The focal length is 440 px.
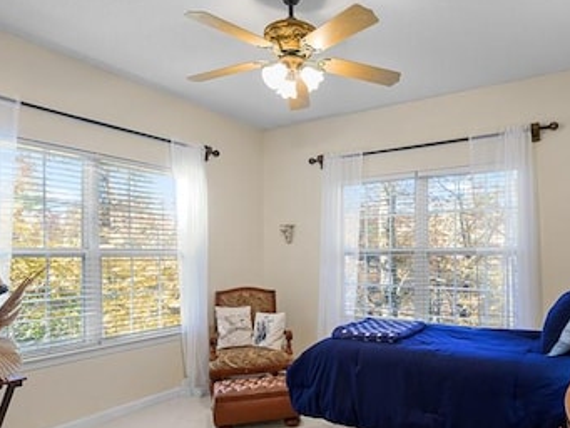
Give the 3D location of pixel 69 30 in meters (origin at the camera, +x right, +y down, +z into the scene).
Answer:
(-1.36, -1.17, 3.21)

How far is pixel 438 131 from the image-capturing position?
3.94m

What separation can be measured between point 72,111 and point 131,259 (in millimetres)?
1229

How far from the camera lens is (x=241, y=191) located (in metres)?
4.91

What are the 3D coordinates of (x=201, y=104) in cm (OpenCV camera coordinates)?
(-76, -102, 449)

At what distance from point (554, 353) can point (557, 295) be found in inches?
46.9

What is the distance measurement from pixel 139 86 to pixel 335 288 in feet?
8.26

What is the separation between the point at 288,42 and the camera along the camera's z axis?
2422 mm

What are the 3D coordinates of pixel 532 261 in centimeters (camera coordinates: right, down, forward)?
(199, 38, 324)

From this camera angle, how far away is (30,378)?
3227 millimetres

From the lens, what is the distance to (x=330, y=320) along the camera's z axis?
4295 millimetres

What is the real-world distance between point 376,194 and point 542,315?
73.5 inches

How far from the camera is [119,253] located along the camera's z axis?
12.6ft

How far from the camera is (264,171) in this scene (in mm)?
5182

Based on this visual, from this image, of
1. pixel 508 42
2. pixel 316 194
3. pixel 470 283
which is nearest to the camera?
pixel 508 42

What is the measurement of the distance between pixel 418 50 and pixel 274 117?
1950 millimetres

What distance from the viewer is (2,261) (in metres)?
3.06

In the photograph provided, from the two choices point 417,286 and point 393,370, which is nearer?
point 393,370

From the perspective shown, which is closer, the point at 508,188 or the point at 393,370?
the point at 393,370

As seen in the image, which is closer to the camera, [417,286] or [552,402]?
[552,402]

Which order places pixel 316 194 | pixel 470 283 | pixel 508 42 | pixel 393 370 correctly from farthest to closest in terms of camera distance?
pixel 316 194 → pixel 470 283 → pixel 508 42 → pixel 393 370

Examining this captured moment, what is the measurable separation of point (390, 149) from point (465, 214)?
3.20 ft

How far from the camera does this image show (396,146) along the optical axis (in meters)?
4.18
